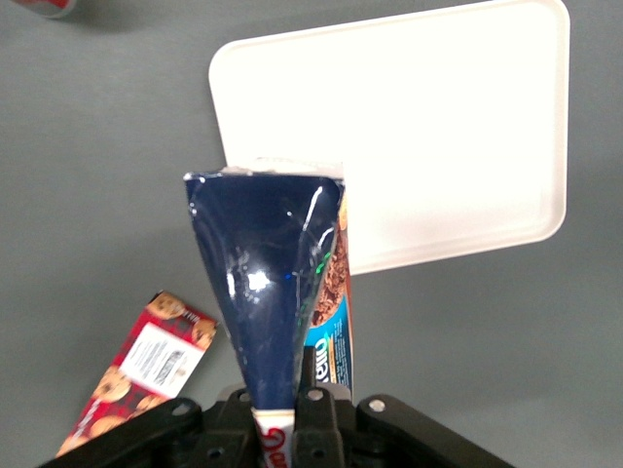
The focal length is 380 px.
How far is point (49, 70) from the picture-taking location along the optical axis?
0.348 m

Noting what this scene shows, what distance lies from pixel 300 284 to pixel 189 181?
44 millimetres

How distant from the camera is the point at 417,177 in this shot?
395mm

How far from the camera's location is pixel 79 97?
0.355 metres

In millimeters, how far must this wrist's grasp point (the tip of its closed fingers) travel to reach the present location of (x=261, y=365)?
62

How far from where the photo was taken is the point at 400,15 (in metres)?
0.355

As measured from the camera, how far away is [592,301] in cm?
45.2

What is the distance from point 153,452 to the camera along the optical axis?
0.097 m

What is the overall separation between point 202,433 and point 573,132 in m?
0.457

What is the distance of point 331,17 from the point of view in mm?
352

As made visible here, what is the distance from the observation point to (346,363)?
0.190 m

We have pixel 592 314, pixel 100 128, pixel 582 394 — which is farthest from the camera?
pixel 582 394

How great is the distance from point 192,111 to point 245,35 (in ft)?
0.285

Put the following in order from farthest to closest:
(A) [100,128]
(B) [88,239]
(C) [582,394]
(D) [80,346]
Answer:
(C) [582,394]
(D) [80,346]
(B) [88,239]
(A) [100,128]

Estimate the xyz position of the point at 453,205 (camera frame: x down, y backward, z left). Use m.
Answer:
(-0.036, -0.406, -0.149)

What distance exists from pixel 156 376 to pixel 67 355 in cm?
12.2

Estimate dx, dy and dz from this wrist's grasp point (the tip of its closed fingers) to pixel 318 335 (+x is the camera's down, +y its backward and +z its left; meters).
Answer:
(-0.009, -0.007, -0.014)

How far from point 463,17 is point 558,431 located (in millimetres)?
521

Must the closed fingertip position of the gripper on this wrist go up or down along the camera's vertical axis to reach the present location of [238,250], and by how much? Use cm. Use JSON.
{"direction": "up", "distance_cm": 4.9}

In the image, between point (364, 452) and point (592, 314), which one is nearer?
point (364, 452)

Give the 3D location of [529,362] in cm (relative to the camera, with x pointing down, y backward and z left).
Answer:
(15.3, -46.7, -26.7)

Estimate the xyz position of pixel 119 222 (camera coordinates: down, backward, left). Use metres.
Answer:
(-0.017, -0.388, 0.202)

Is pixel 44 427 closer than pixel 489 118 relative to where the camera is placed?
No

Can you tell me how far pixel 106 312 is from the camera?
1.354 ft

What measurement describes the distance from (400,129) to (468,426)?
1.267 feet

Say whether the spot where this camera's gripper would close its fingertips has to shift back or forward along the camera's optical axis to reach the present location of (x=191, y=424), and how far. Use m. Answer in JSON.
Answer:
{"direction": "back", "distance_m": 0.059}
